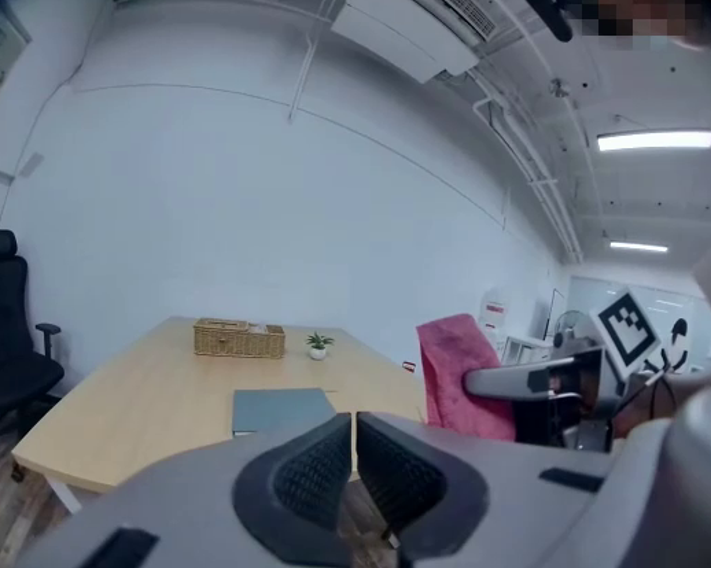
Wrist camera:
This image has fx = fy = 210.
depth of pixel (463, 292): 192.3 cm
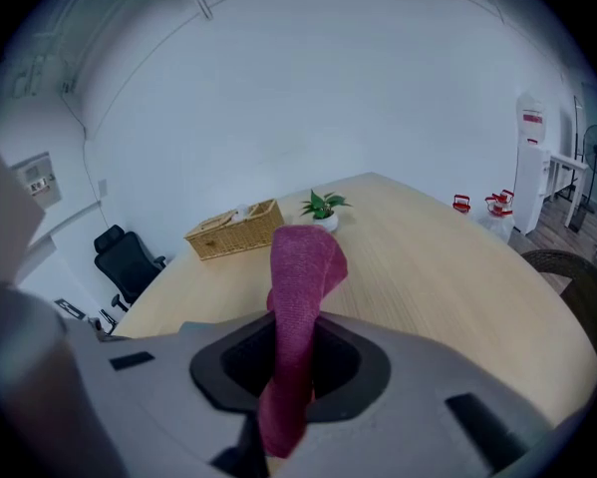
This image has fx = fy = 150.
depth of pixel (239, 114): 64.3 cm
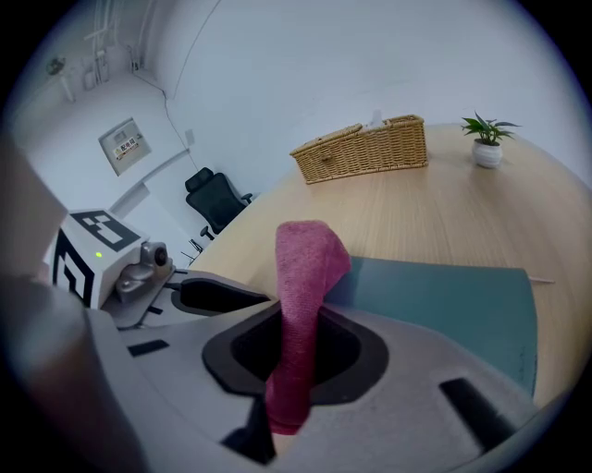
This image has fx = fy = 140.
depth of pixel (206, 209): 141.4 cm
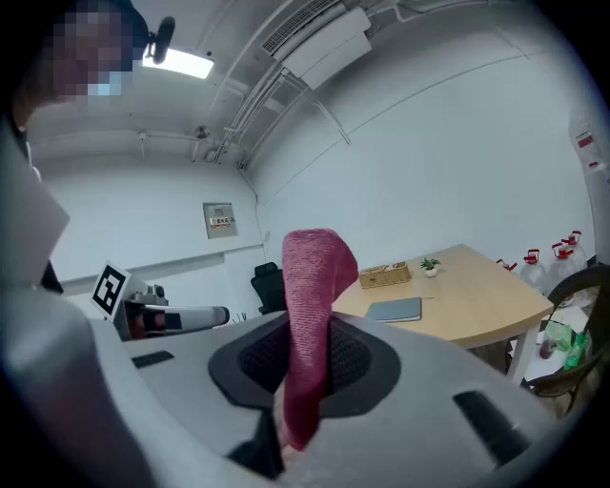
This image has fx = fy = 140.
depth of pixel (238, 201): 232.2 cm
